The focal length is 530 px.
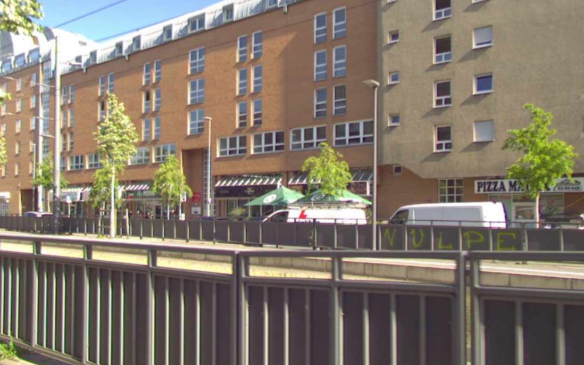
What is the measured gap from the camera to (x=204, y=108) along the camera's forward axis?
47.1 meters

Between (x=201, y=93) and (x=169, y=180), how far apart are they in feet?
43.0

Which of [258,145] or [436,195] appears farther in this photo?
[258,145]

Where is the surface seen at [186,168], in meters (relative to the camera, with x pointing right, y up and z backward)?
(-9.97, 1.23, -49.22)

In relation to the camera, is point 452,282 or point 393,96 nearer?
point 452,282

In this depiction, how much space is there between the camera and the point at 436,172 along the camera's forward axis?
34106 mm

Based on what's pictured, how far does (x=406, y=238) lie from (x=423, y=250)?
0.53m

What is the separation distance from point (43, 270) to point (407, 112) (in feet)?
90.2

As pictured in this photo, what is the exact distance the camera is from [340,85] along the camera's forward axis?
39.2 m

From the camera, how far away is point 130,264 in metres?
13.8

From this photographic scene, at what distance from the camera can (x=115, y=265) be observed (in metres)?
14.2

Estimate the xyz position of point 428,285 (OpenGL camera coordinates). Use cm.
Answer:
(270, -201, -1094)

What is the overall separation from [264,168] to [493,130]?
17406 mm

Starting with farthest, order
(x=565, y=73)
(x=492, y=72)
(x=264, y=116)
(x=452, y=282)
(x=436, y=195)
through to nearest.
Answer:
1. (x=264, y=116)
2. (x=436, y=195)
3. (x=492, y=72)
4. (x=565, y=73)
5. (x=452, y=282)

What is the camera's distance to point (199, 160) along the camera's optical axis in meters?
49.0

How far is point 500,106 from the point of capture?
3216 centimetres

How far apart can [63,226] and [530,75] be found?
26.4 meters

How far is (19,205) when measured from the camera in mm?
66659

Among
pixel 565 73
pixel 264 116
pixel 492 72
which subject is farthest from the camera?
pixel 264 116

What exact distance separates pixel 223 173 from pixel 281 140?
618 centimetres

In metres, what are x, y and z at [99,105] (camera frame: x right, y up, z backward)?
(-21.34, 8.34, -56.91)

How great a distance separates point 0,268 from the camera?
41.5 feet

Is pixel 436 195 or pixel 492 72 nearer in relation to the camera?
pixel 492 72
